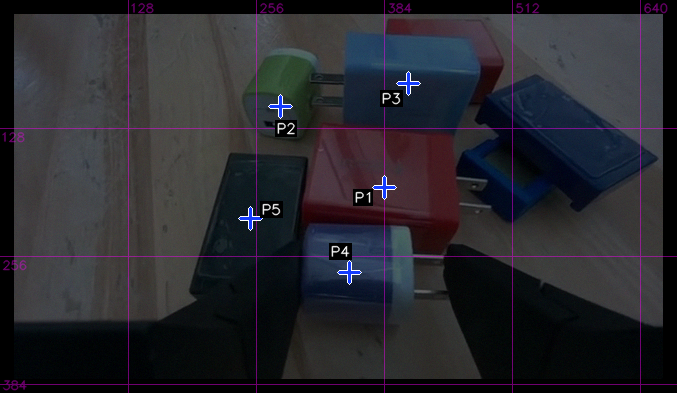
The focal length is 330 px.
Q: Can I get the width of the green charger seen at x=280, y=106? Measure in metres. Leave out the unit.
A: 0.031
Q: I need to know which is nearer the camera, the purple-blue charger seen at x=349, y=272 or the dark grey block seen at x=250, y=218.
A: purple-blue charger
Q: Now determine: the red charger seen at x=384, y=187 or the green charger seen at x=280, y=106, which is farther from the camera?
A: green charger
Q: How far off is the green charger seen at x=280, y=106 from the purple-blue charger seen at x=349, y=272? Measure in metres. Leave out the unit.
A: 0.085
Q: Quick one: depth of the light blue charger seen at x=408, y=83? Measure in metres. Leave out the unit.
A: 0.135
